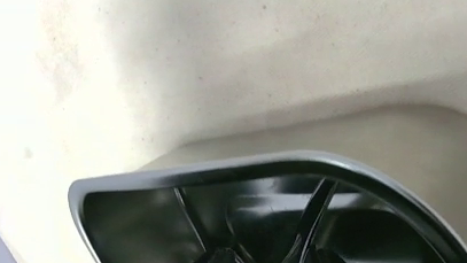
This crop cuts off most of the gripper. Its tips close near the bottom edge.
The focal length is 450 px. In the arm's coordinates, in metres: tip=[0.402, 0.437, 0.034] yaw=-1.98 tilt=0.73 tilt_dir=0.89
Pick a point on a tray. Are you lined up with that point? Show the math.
Tray: at (195, 172)
Spot straight below the gripper: (295, 225)
Error right in the image ≈ 0.000 m
Error up in the image ≈ 0.046 m
Image right, in the arm's axes = (cos(yaw), sin(yaw)) = (cos(-1.98), sin(-1.98)) = (-0.398, -0.917)
Image up, in the arm's axes = (-sin(yaw), cos(yaw)) = (0.917, -0.398)
Move = error right · image right + error up · image up = 0.000 · (-0.398, -0.917) + 0.046 · (0.917, -0.398) = (0.042, -0.018) m
New position = tip + move = (0.402, 0.437) + (0.042, -0.018) = (0.444, 0.419) m
Distance to move = √(0.042² + (-0.018)²) = 0.046 m
Lined up (within 0.02 m)? 0.046 ≥ 0.02, so no
